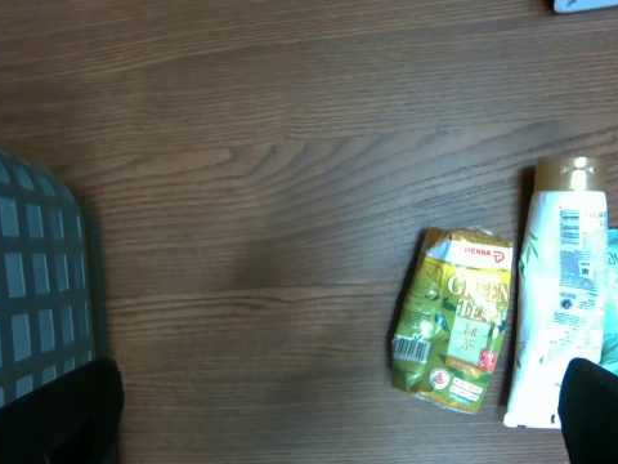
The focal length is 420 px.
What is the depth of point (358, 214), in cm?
35.6
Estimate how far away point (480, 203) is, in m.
0.351
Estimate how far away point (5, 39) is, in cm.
38.4
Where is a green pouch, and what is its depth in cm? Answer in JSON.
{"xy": [455, 320], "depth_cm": 31.0}
